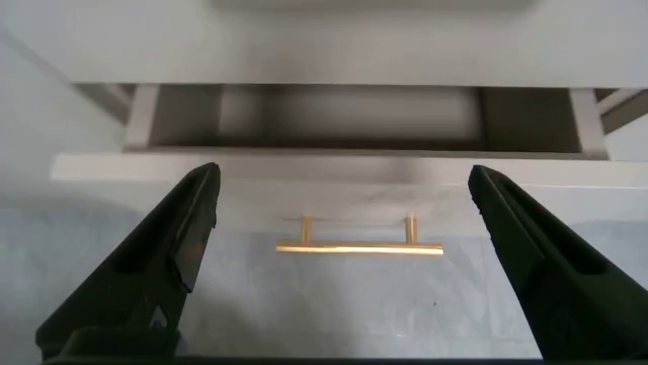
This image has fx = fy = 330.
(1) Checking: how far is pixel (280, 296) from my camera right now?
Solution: 65.4 cm
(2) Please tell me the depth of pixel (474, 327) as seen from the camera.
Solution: 62.1 cm
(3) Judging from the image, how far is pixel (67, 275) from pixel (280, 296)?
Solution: 47.1 cm
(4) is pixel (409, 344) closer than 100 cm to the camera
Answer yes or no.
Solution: Yes
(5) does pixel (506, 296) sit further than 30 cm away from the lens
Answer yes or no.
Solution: Yes
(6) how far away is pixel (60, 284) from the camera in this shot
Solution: 70.6 cm
